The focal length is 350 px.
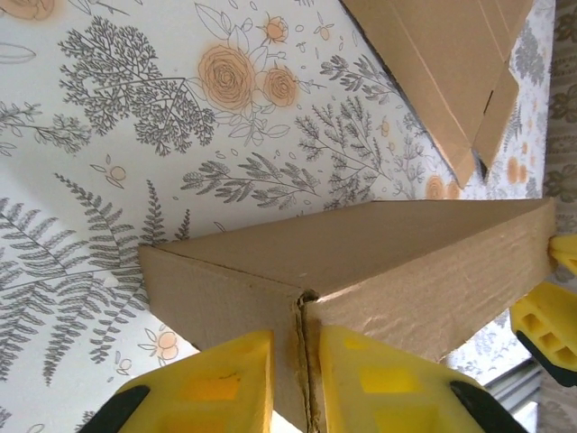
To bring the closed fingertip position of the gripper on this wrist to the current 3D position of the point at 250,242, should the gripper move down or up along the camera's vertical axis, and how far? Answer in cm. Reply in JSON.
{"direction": "up", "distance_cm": 2.2}

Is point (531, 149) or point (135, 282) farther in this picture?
point (531, 149)

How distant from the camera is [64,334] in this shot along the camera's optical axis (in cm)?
17.4

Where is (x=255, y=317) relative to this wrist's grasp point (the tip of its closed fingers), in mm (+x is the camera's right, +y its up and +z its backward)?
(-13, 3, -16)

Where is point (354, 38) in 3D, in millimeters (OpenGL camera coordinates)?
(53, 150, -293)

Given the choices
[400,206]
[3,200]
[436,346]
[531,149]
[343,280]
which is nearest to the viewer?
[343,280]

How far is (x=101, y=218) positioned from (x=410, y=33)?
30.2 centimetres

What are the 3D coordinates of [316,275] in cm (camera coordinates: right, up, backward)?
(0.8, -1.8, -11.0)

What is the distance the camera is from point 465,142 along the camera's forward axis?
0.39 meters

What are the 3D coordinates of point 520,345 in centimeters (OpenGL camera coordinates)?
(37.6, -21.2, -57.1)

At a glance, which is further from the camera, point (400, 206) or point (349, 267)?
point (400, 206)

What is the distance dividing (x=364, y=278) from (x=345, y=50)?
240 mm

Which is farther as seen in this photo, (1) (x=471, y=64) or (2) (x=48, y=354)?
(1) (x=471, y=64)

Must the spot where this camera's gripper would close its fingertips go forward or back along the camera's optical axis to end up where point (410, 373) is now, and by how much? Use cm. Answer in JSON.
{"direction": "back", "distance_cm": 2.6}

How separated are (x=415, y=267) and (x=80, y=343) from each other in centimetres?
16.9

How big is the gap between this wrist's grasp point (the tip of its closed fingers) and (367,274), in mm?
31

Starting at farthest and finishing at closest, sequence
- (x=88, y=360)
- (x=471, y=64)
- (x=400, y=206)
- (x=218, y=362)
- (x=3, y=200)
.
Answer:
(x=471, y=64), (x=400, y=206), (x=88, y=360), (x=3, y=200), (x=218, y=362)

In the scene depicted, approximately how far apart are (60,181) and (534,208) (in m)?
0.24

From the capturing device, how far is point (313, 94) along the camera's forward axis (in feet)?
0.88

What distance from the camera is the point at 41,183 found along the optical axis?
16.6 centimetres

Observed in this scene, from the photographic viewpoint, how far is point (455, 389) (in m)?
0.06

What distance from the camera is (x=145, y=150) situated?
0.19 m

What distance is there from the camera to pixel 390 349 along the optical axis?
77mm

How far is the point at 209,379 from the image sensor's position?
0.07 meters

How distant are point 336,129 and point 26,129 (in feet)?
0.67

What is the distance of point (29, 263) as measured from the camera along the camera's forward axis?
0.16 metres
